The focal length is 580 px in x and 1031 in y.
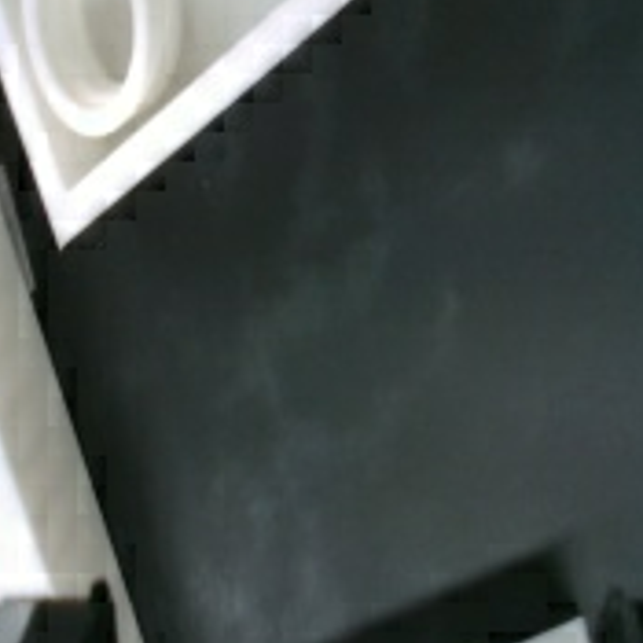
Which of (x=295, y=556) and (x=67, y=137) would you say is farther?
(x=295, y=556)

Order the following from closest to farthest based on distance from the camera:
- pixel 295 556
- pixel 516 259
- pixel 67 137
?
pixel 67 137
pixel 516 259
pixel 295 556

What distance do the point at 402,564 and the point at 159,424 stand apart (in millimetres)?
87

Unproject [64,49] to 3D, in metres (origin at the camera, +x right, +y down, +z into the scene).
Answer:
(-0.067, -0.040, 0.153)

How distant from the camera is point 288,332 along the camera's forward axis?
186mm

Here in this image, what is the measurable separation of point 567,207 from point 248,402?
0.104 meters

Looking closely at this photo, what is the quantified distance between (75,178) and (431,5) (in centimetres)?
10.0

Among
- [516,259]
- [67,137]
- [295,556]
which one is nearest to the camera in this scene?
[67,137]

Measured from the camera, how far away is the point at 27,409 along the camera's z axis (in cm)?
18.3

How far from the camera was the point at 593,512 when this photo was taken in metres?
0.186

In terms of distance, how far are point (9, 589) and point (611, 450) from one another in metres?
0.190

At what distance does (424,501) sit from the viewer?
0.629 feet

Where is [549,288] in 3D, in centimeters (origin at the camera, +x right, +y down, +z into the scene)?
(6.8, -0.6, 17.4)

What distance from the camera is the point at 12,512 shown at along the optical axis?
0.176m

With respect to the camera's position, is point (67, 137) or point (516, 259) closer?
point (67, 137)

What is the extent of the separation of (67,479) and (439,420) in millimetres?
123

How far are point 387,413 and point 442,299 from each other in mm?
28

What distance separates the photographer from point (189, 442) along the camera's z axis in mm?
197

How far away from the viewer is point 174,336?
0.624 feet

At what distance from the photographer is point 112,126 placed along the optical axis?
147mm

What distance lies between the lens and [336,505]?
0.196m

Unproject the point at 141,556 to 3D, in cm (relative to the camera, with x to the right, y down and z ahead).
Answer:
(-6.5, 4.8, 20.8)
